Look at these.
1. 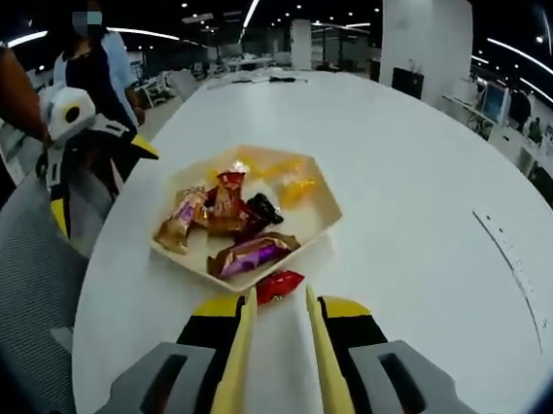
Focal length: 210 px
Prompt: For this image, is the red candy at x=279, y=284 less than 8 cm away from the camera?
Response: No.

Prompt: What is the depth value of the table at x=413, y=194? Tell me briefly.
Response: The depth of the table at x=413, y=194 is 25.4 cm.

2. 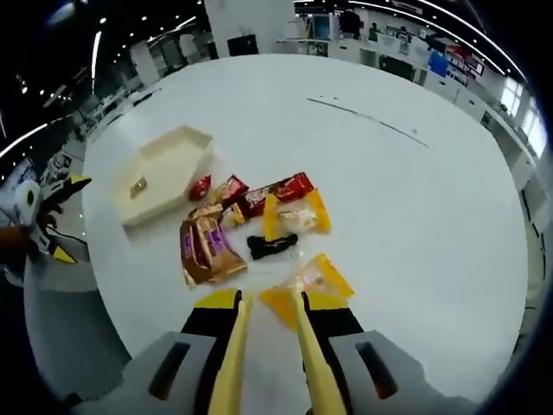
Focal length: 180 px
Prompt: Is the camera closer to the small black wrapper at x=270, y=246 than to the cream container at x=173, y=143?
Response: Yes.

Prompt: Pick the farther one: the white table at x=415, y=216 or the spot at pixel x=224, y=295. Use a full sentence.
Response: Of the two, the white table at x=415, y=216 and the spot at pixel x=224, y=295, the farther is the white table at x=415, y=216.

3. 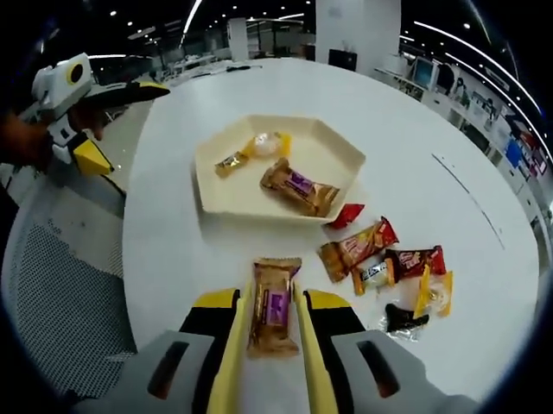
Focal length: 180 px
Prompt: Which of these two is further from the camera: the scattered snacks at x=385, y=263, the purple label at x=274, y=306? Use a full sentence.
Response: Comparing the purple label at x=274, y=306 and the scattered snacks at x=385, y=263, the more distant object is the scattered snacks.

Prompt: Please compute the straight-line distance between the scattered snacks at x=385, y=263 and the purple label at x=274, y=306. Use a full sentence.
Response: The segment joining the scattered snacks at x=385, y=263 and the purple label at x=274, y=306 has a length of 10.5 cm.

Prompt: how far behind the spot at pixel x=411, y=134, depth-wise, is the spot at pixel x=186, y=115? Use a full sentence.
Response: The additional distance from the camera to the spot at pixel x=186, y=115, beyond the spot at pixel x=411, y=134, is 6.8 cm.

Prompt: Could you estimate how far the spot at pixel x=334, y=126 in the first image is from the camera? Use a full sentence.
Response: The spot at pixel x=334, y=126 in the first image lies at roughly 43.4 cm from the camera.

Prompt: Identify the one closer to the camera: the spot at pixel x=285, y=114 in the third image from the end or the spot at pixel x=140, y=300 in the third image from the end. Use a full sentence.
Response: Measured from the camera, the closer of the spot at pixel x=285, y=114 in the third image from the end and the spot at pixel x=140, y=300 in the third image from the end is the spot at pixel x=140, y=300 in the third image from the end.

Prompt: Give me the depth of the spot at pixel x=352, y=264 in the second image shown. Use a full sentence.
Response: The spot at pixel x=352, y=264 in the second image shown has a depth from the camera of 16.9 cm.

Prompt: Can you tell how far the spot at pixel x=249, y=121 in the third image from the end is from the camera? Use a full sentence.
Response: The range from the camera to the spot at pixel x=249, y=121 in the third image from the end is 47.8 cm.

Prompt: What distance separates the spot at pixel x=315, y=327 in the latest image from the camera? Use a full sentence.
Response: The camera sees the spot at pixel x=315, y=327 in the latest image at a depth of 6.5 cm.

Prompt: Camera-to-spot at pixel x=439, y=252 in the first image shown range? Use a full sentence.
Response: The spot at pixel x=439, y=252 in the first image shown is at a depth of 17.9 cm.

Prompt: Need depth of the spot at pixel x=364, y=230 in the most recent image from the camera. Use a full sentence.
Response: The distance between the lens and the spot at pixel x=364, y=230 in the most recent image is 16.4 cm.

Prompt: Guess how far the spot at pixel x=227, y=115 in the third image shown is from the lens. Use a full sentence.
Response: The distance from the camera to the spot at pixel x=227, y=115 in the third image shown comes out to 35.8 cm.

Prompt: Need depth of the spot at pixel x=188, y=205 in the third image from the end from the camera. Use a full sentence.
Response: As far as I can tell, the spot at pixel x=188, y=205 in the third image from the end is 21.7 cm from the camera.

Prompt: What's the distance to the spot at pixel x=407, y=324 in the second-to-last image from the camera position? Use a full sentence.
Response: The z-distance from the camera to the spot at pixel x=407, y=324 in the second-to-last image is 12.1 cm.

